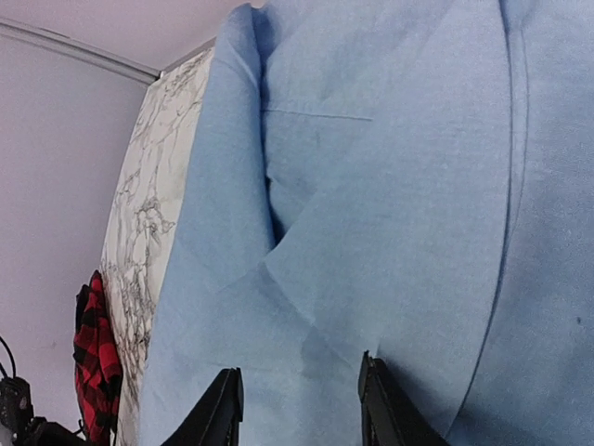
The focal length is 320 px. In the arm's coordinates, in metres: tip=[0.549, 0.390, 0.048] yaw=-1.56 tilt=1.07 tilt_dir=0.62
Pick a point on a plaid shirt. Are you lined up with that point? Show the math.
Plaid shirt: pixel (97, 369)
Spot straight below the gripper: (344, 373)
Gap right in the picture ≈ -0.406 m
Gap up in the picture ≈ -0.051 m
Picture right, in the arm's axes = (cos(yaw), sin(yaw)) = (cos(-1.56), sin(-1.56)) = (0.011, -1.000)
Picture up, in the arm's axes = (-sin(yaw), cos(yaw)) = (1.000, 0.011)
Move = gap right · picture right + gap up · picture up = -0.406 · (0.011, -1.000) + (-0.051) · (1.000, 0.011) = (-0.055, 0.405) m
Target = tip + move = (0.549, 0.390) + (-0.055, 0.405) = (0.494, 0.795) m
Distance to move = √((-0.055)² + 0.405²) = 0.409 m
Lined up (within 0.02 m)? 0.409 ≥ 0.02, so no
